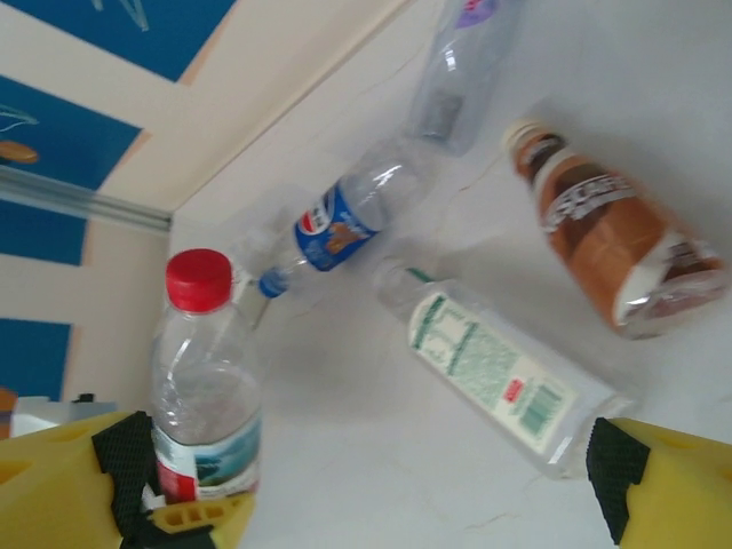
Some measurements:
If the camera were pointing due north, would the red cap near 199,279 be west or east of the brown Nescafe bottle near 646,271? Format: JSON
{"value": "west"}
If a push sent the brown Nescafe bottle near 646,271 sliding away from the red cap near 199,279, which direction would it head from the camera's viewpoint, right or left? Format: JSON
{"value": "right"}
